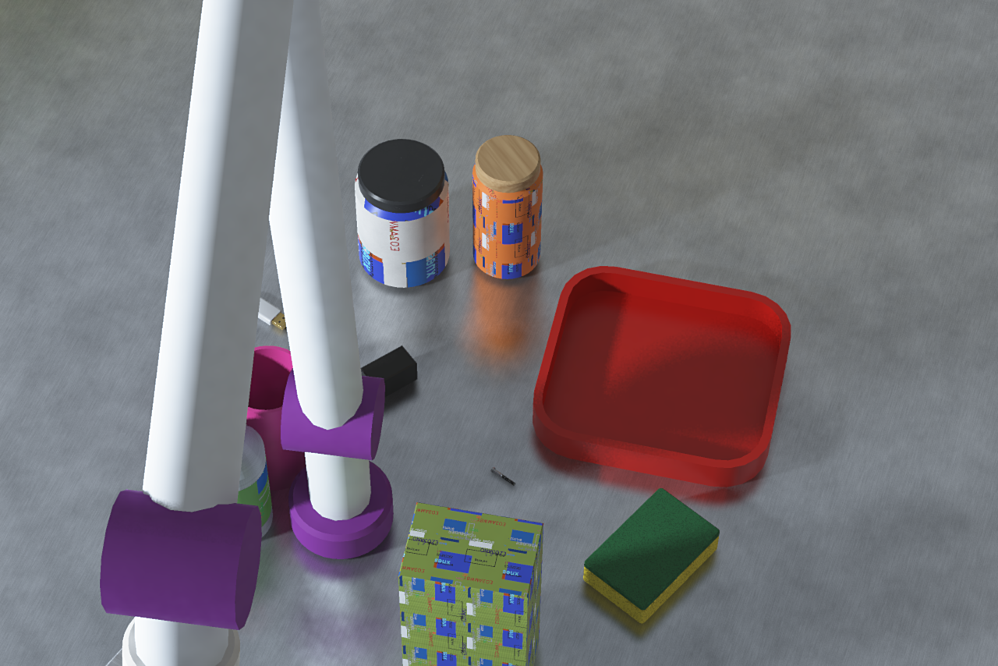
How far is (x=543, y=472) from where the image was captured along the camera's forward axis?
205.3 centimetres

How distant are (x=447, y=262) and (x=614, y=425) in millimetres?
226

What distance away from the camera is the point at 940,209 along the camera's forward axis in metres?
2.23

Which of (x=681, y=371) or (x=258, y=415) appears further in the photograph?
(x=681, y=371)

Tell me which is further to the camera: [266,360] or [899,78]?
[899,78]

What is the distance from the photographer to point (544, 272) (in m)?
2.18

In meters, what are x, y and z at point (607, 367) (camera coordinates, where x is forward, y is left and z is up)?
(2.114, -0.094, -0.030)

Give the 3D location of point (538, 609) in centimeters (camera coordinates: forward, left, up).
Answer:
(189.6, -3.1, -21.5)

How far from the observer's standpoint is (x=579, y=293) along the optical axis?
215.3cm

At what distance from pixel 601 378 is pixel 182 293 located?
858 millimetres

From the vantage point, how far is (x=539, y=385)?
207.0 cm

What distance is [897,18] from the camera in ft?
7.78

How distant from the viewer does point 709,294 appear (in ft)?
7.01

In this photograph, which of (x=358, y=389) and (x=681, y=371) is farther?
(x=681, y=371)

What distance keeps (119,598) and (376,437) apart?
2.187 feet

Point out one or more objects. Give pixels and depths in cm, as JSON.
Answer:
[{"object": "jar", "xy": [402, 213], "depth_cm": 208.3}, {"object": "block", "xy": [393, 370], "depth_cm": 208.3}]

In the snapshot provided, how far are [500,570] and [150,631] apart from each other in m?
0.54

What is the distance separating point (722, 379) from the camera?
2.11 m
